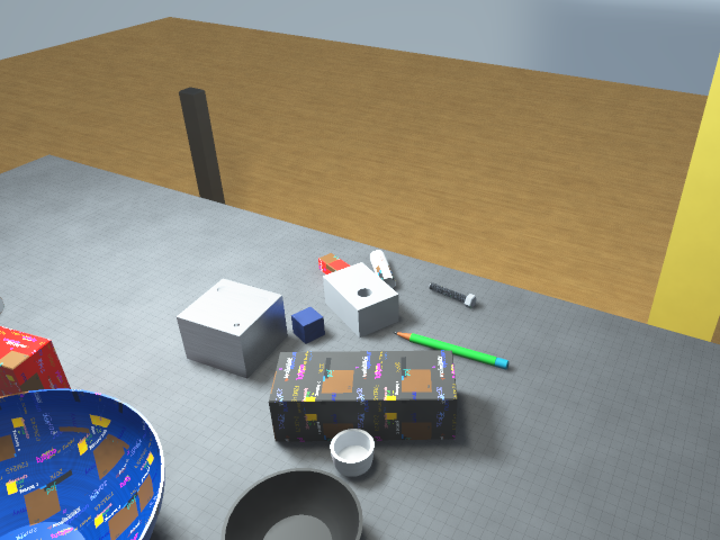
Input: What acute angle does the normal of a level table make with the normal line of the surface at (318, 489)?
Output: About 55°
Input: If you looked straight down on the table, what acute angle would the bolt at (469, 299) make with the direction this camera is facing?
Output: About 50°
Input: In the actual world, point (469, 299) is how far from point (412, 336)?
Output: About 0.098 meters
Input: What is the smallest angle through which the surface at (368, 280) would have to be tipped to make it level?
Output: About 0°
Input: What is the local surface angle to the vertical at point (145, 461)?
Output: About 34°
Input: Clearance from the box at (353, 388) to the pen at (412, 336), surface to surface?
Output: About 0.050 meters
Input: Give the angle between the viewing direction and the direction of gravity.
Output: About 56°
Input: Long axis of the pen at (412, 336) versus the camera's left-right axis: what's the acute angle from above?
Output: About 28°
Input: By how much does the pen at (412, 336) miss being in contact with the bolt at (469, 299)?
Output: About 0.078 meters
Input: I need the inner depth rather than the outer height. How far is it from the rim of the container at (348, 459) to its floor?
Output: About 0.018 meters
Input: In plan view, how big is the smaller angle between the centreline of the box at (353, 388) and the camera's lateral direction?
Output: About 3°
